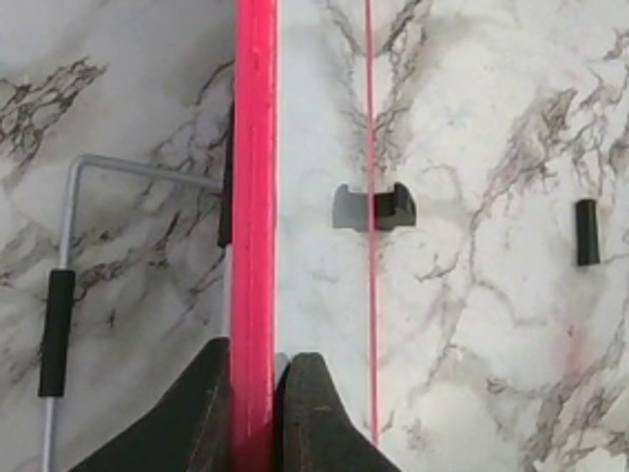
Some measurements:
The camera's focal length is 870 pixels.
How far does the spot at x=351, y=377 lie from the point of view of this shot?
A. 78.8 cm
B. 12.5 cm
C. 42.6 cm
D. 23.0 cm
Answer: C
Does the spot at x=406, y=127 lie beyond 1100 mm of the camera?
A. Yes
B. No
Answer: B
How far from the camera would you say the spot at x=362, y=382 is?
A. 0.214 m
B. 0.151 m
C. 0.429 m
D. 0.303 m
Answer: C
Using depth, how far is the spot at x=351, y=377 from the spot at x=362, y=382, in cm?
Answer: 0.7 cm
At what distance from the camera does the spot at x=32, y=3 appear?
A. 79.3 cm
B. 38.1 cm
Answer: B
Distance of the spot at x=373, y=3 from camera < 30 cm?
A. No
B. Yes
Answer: A
